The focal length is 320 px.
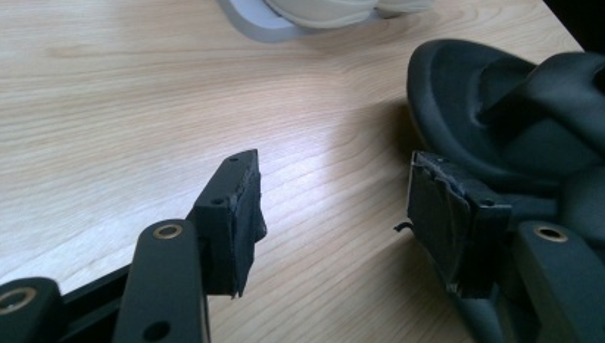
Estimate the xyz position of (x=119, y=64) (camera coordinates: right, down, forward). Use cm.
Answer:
(-9.7, -5.7, 16.9)

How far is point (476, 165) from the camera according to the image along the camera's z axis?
0.179 metres

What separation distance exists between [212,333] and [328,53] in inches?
7.75

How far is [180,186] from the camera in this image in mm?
155

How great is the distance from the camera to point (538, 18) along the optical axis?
45.7 centimetres

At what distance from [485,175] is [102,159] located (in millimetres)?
199

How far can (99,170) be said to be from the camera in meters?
0.143

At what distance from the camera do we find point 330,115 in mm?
214

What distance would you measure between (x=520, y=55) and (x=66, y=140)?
0.453 metres

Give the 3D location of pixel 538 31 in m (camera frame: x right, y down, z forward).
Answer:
(0.324, -0.193, 0.435)

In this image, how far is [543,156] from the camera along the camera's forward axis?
18.5cm

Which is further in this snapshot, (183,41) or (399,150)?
(399,150)

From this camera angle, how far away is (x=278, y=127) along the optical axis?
0.193 m

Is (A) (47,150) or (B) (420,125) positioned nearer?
(A) (47,150)

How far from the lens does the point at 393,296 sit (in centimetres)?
17.7

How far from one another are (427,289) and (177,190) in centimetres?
15.1

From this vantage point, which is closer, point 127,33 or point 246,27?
point 127,33
